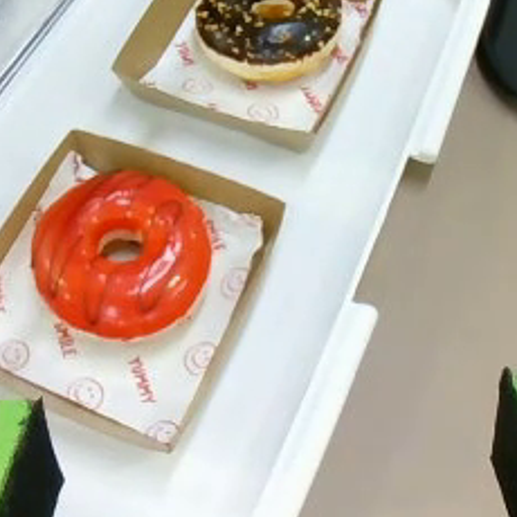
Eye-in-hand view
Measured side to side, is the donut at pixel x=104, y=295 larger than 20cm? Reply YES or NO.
NO

